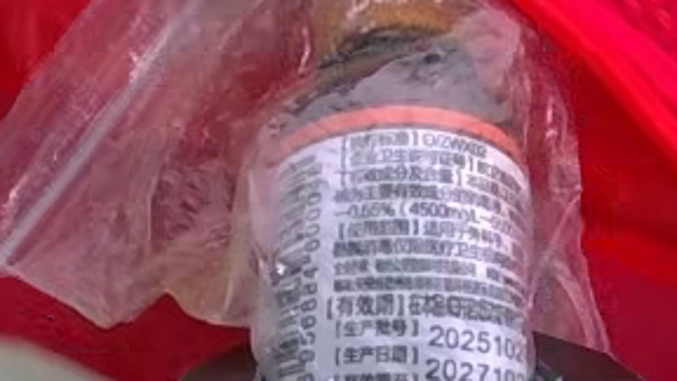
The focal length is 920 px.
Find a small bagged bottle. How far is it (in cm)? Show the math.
Location: (391, 203)
Endpoints: (252, 209), (531, 214)
Apparent size = sqrt((531 - 252)^2 + (214 - 209)^2) = 279 px
Physical size: about 2.6 cm
Depth = focal length * physical size / apparent size = 920 * 2.6 / 279 = 8.6 cm
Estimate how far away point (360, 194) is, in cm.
8.0
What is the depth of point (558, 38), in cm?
10.1
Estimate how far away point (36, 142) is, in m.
0.11
